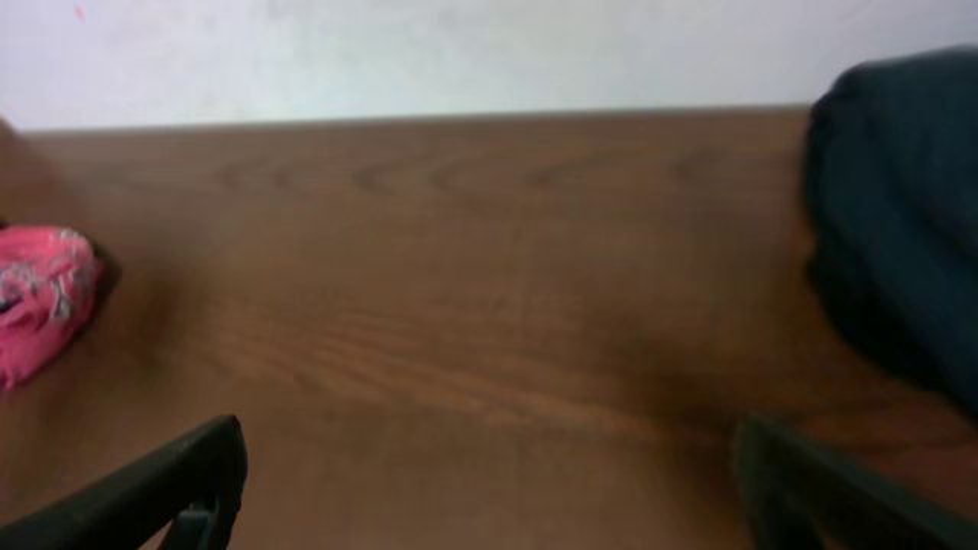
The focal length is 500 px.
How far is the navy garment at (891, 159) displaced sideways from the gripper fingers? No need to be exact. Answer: Something like 24 cm right.
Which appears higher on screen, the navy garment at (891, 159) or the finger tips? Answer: In the frame, the navy garment at (891, 159) appears higher than the finger tips.
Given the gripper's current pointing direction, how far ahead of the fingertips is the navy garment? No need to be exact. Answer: Around 23 cm to go.
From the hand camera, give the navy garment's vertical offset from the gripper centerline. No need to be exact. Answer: Shift 1 cm up to line up.
